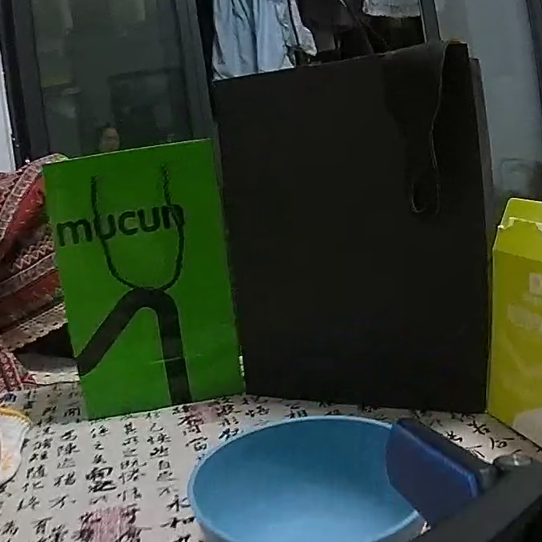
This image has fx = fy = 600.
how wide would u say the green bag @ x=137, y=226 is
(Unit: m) I'd put it at 0.17 m.
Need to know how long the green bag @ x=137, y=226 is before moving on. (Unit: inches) I'd say 11 in.
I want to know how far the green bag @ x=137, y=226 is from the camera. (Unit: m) Close to 0.59 m.
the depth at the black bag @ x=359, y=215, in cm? I'd estimate 53 cm.
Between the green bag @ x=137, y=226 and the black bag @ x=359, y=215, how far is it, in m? About 0.22 m apart.
